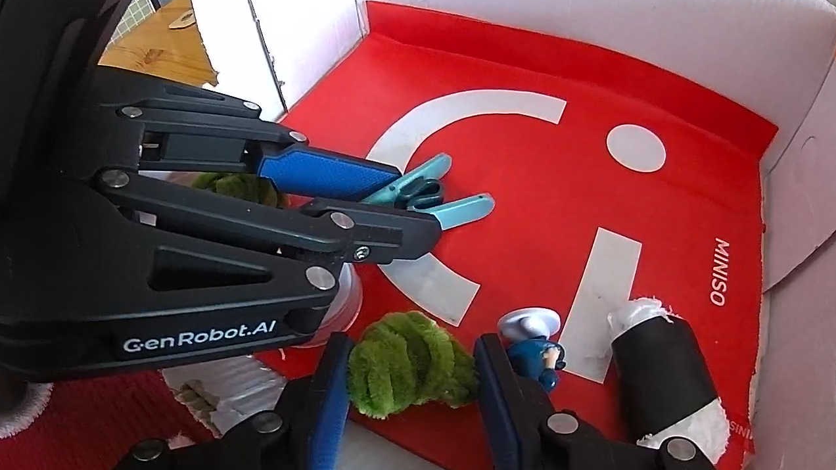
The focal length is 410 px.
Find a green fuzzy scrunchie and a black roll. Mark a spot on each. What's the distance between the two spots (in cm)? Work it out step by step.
Green fuzzy scrunchie: at (405, 361), depth ≈ 10.7 cm
Black roll: at (664, 376), depth ≈ 9.8 cm
Difference in the image plane ≈ 7.7 cm
Depth difference = 10.7 - 9.8 = 0.9 cm
Straight-line distance = √(difference in the image plane² + depth difference²) = √(7.7² + 0.9²) = 7.8 cm
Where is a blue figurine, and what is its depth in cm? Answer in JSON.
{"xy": [529, 329], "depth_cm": 11.8}
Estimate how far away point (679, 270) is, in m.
0.140
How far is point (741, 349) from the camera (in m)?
0.117
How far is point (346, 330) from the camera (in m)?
0.140
